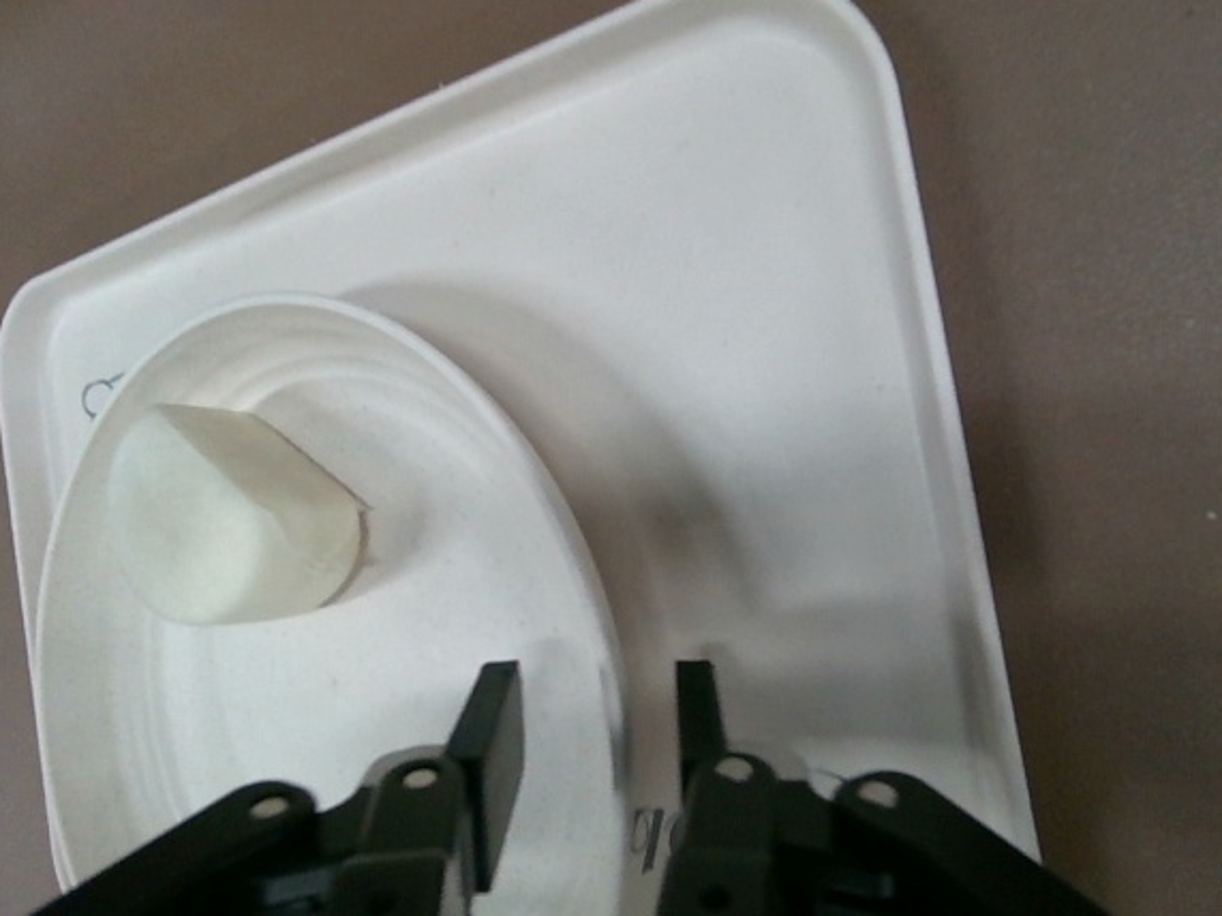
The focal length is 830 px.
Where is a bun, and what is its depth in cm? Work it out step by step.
Pixel: (236, 516)
Edge pixels: (105, 514), (364, 514)
Apparent size = 364 - 105 = 259 px
Physical size: about 6.0 cm
Depth = focal length * physical size / apparent size = 830 * 6.0 / 259 = 19.2 cm
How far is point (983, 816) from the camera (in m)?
0.150
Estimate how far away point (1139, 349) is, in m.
0.140
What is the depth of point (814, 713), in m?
0.164
